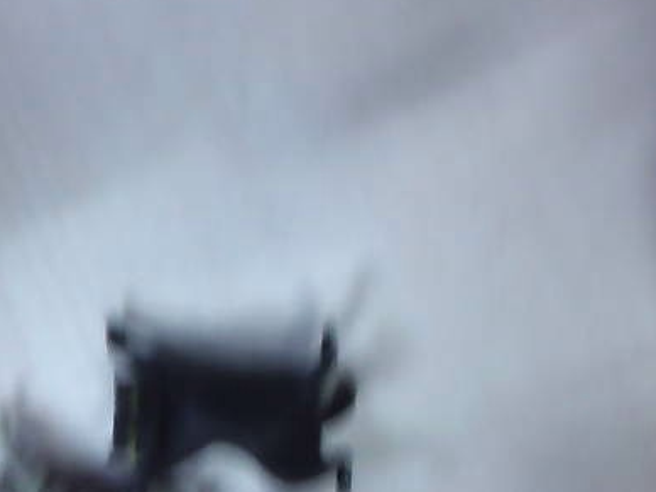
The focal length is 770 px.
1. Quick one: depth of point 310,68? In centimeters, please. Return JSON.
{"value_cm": 15.6}
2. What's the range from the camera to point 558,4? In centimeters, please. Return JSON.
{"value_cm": 14.8}
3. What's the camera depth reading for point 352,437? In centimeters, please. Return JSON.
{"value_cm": 18.1}
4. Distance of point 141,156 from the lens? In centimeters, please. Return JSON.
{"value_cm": 16.5}
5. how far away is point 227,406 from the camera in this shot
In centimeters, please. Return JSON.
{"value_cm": 16.3}
